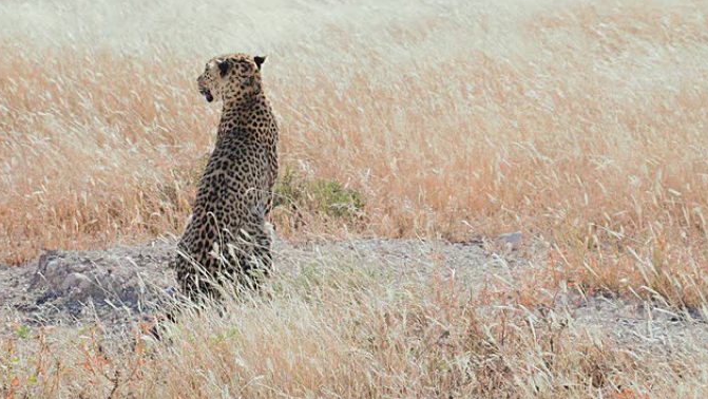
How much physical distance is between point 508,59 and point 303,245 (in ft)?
22.5

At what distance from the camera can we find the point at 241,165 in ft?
28.7

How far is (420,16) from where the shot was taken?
887 inches

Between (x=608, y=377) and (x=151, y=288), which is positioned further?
(x=151, y=288)

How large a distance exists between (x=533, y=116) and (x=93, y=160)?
10.2ft

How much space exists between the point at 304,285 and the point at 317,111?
21.3 ft

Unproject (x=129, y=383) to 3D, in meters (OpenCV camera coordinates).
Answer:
(-0.69, 0.56, 6.73)

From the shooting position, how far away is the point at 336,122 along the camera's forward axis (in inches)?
564

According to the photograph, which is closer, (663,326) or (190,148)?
(663,326)

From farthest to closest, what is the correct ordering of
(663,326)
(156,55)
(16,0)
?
1. (16,0)
2. (156,55)
3. (663,326)

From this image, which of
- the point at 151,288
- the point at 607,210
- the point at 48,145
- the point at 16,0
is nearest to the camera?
the point at 151,288

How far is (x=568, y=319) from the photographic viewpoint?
21.6 ft

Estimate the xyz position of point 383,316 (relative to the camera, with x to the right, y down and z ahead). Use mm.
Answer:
(93, 366, 6902)

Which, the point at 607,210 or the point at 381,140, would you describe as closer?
the point at 607,210

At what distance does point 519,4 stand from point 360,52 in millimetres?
5604

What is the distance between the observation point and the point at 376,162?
1313 centimetres

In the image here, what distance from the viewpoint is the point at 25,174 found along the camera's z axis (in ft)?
42.3

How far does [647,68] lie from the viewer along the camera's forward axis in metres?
16.7

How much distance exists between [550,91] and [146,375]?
9086 millimetres

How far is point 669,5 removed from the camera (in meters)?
22.5

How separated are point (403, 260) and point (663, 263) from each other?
1489mm

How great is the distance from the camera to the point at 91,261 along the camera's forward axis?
976cm

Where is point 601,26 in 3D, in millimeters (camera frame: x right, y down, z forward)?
(2356, -1639, 20922)
